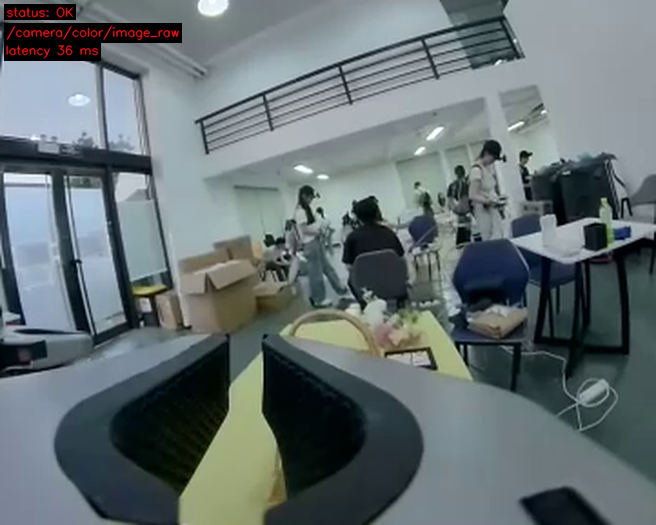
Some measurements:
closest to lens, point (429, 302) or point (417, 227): Point (429, 302)
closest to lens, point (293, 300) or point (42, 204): Point (42, 204)
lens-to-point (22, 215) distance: 6.0 feet
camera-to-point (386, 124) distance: 13.5 feet
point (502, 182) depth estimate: 14.2 feet
